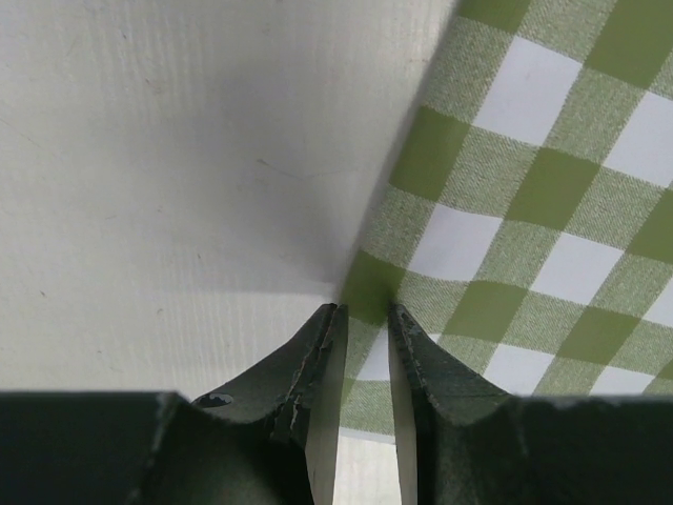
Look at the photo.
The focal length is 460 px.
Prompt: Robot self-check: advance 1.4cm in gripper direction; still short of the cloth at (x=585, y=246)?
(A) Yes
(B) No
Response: A

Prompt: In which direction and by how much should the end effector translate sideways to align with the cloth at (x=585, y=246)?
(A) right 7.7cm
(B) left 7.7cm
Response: A

